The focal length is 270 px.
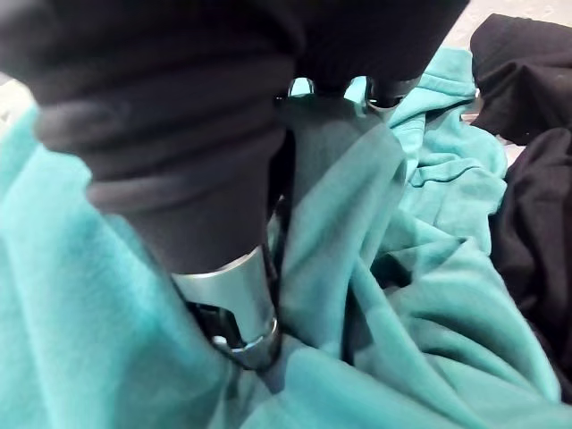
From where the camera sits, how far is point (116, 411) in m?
0.07

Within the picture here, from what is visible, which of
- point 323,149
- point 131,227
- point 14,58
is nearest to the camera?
point 14,58

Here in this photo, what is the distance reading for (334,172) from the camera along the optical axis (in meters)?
0.08

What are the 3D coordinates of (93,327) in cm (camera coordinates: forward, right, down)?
(6.8, -4.6, 2.6)

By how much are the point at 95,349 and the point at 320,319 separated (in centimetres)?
6.1

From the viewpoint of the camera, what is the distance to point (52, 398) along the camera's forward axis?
0.07m

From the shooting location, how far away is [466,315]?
3.92 inches

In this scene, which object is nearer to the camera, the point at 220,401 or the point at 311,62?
the point at 311,62

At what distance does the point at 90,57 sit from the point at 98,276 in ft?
0.17

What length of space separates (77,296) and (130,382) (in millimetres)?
26

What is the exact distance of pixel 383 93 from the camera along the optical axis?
0.274ft

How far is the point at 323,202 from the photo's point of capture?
0.08m

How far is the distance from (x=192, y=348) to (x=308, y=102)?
79 mm

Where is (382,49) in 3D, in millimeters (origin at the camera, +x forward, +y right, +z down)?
(63, 24, -40)

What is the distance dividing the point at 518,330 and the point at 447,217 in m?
0.07

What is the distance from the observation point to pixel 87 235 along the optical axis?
0.07 m

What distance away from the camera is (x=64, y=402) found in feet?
0.22

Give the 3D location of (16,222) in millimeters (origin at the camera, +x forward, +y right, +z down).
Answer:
(78, -76, -1)

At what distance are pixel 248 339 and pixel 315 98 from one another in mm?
75

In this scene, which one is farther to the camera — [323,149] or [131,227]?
[323,149]

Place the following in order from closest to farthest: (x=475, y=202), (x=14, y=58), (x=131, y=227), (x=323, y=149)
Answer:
(x=14, y=58) < (x=131, y=227) < (x=323, y=149) < (x=475, y=202)

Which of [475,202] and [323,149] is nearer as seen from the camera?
[323,149]

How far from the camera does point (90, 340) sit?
0.222 ft
